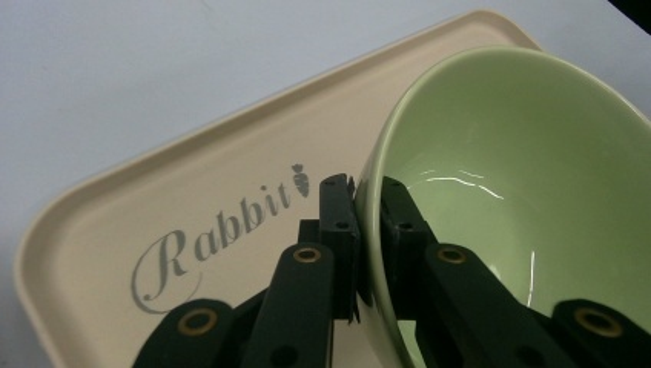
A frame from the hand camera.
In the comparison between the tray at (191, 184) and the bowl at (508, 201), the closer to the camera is the bowl.
